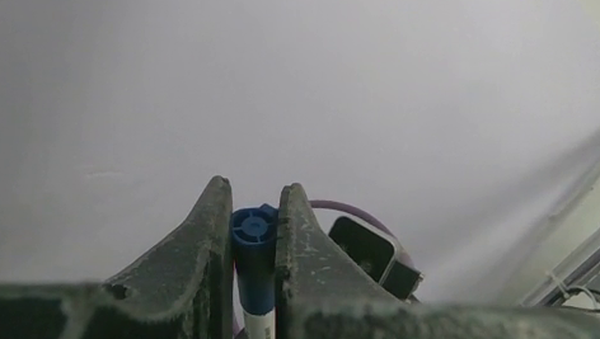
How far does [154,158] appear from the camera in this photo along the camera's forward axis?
708 mm

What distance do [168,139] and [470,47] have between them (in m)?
0.432

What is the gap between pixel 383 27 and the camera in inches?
28.64

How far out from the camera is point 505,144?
80.5 cm

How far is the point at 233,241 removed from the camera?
0.119 meters

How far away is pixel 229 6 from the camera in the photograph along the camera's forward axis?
2.232ft

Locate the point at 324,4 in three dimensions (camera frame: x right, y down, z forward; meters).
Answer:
(0.032, -0.216, 0.702)

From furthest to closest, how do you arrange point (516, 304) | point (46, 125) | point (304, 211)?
point (516, 304), point (46, 125), point (304, 211)

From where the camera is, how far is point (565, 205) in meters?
0.851

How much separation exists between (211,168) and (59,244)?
0.223 meters

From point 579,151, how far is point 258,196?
0.490 metres

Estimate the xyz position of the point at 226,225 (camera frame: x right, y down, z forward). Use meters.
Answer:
(-0.015, 0.011, 0.113)

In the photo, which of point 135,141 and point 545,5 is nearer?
point 135,141

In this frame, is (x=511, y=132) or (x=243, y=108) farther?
(x=511, y=132)

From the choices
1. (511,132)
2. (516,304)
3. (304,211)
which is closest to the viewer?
(304,211)

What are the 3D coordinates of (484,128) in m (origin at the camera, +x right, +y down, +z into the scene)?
(0.265, -0.060, 0.792)

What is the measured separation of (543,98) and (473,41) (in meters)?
0.143

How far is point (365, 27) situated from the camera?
723mm

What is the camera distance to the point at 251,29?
0.690 metres

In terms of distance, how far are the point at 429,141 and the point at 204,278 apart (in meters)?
0.728

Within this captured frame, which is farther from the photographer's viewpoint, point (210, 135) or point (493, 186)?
point (493, 186)

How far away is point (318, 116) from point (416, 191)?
0.189 meters

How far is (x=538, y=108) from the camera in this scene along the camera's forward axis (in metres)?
0.804
